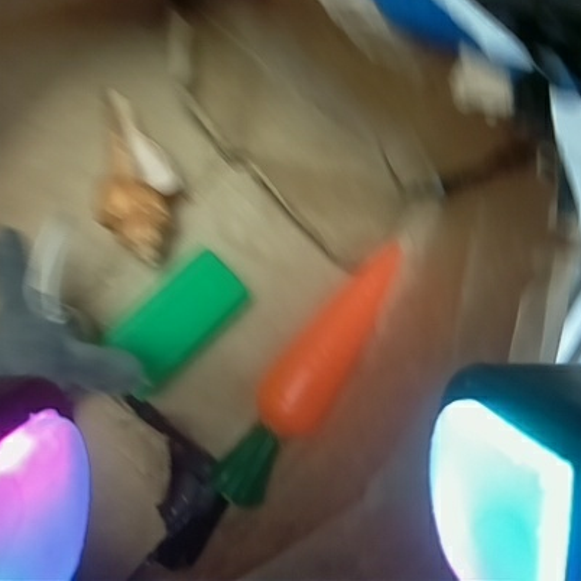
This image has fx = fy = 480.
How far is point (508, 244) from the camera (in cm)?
14.8
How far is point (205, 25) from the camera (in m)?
0.229
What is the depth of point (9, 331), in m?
0.155
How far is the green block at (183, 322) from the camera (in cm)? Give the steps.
Actual size: about 2.9 cm
Endpoints: (155, 291), (204, 345)
Size in the image = sqrt((204 - 155)^2 + (345 - 291)^2) = 73 px
Distance from the camera = focal length * actual size / size in the image = 480 * 2.9 / 73 = 19.1 cm
